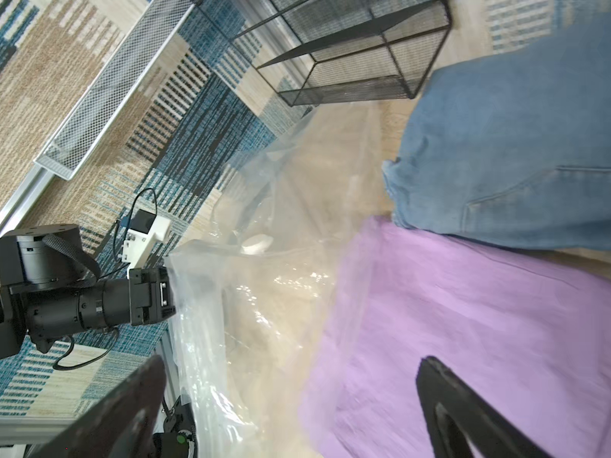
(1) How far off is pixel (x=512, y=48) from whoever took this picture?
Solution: Approx. 15.2 inches
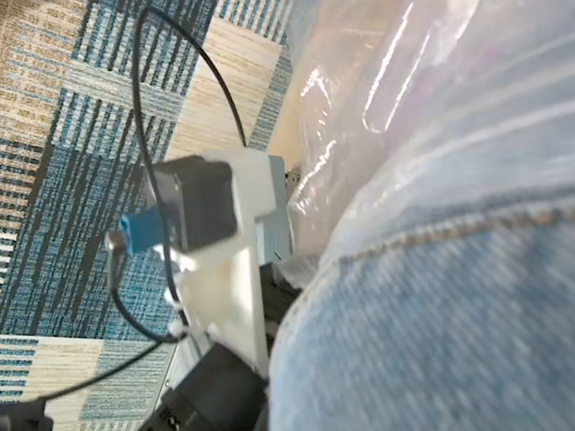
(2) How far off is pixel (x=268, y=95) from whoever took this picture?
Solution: Approx. 27.8 inches
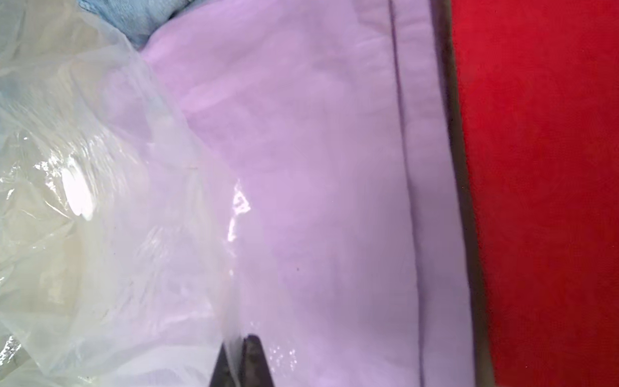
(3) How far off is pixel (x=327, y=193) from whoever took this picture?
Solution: Approx. 6.1 inches
